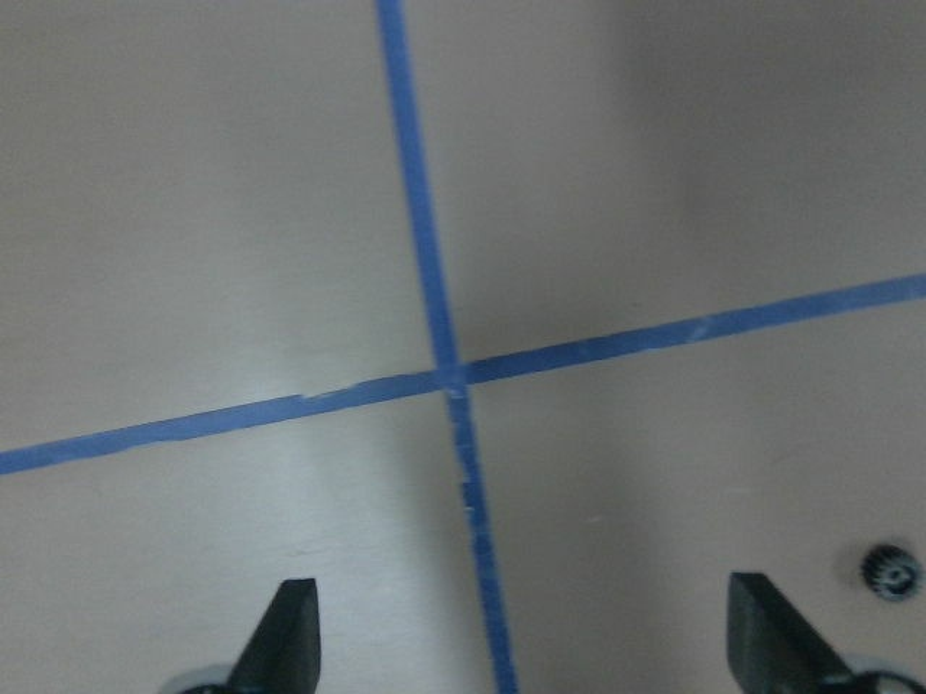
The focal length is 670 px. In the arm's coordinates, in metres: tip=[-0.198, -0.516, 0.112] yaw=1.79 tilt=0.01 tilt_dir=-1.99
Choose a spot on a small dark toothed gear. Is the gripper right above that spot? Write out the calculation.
Small dark toothed gear: at (891, 571)
Spot straight below the gripper: (500, 454)
Error right in the image: about 0.166 m
Error up in the image: about -0.054 m
Image right, in the arm's axes = (cos(yaw), sin(yaw)) = (cos(1.79), sin(1.79)) = (-0.217, 0.976)
Image up, in the arm's axes = (-sin(yaw), cos(yaw)) = (-0.976, -0.217)
Move = error right * image right + error up * image up = 0.166 * (-0.217, 0.976) + (-0.054) * (-0.976, -0.217) = (0.017, 0.174) m
Target = tip + move = (-0.198, -0.516) + (0.017, 0.174) = (-0.181, -0.342) m
Distance to move = sqrt(0.017^2 + 0.174^2) = 0.175 m
Lined up (within 0.02 m)? 0.175 >= 0.02, so no
